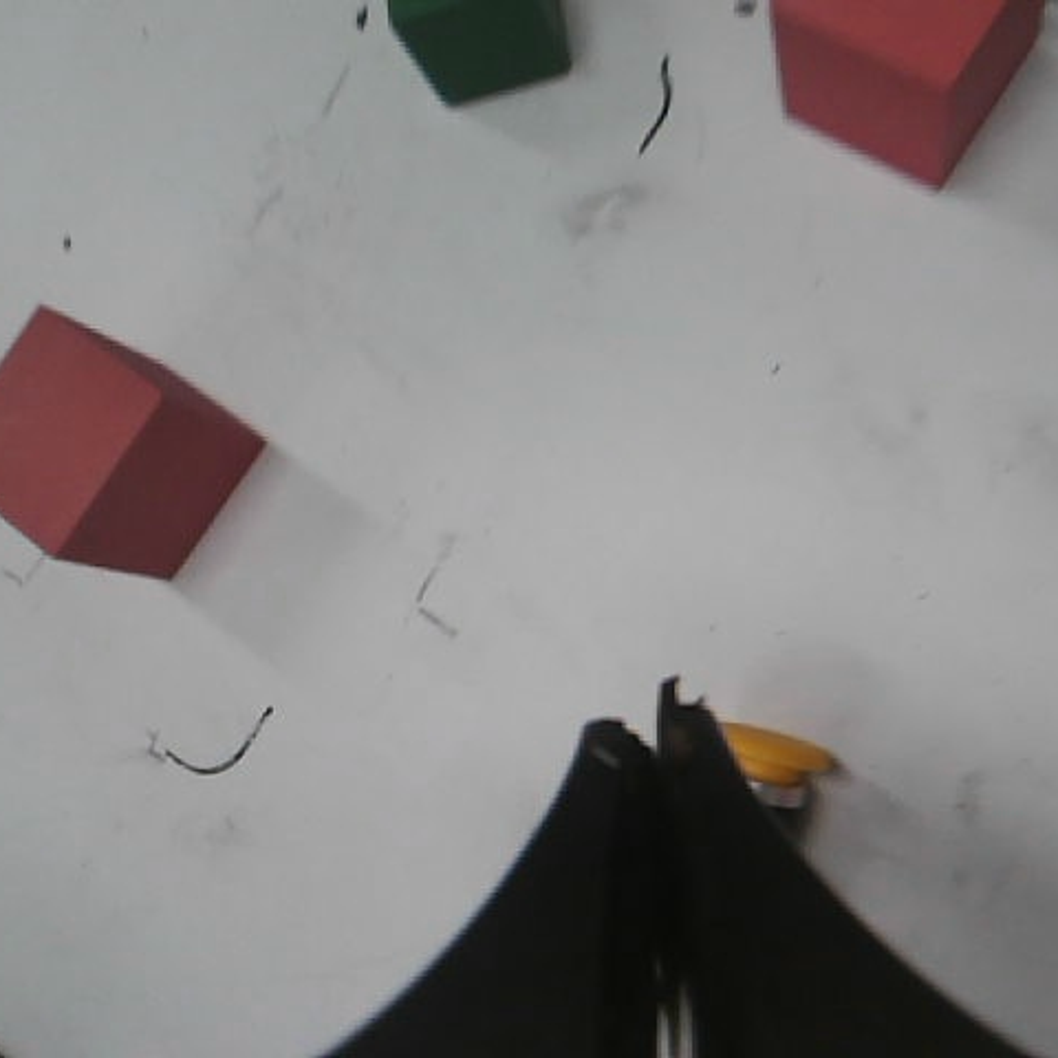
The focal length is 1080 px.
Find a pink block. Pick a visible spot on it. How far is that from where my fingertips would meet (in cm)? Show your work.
Where the fingertips would meet: at (659, 801), depth ≈ 11.7 cm
Pink block: at (900, 78), depth ≈ 30.7 cm
Ahead = object depth − fingertip depth = 30.7 − 11.7 = 19.0 cm
Right of the fingertips ≈ 7.2 cm
Down from the fingertips ≈ -15.1 cm
Total distance = √(ahead² + right² + down²) = √(19.0² + 7.2² + (-15.1)²) = 25.3 cm
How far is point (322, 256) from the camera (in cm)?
40.4
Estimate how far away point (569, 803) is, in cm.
9.3
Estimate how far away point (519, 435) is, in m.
0.374
